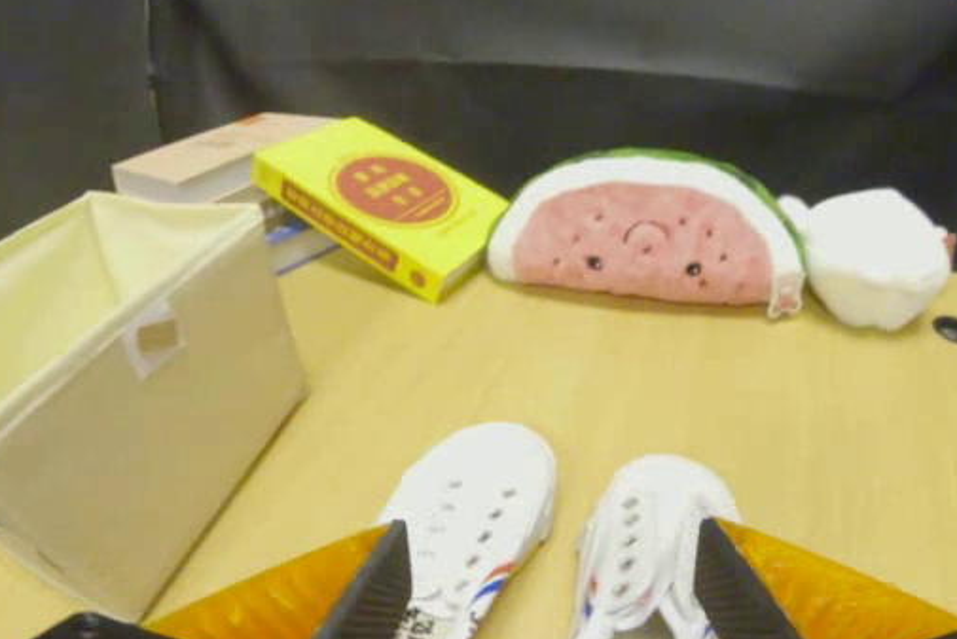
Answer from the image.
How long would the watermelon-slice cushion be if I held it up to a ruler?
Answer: I make the watermelon-slice cushion about 0.264m.
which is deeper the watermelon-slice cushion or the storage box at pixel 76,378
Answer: The watermelon-slice cushion.
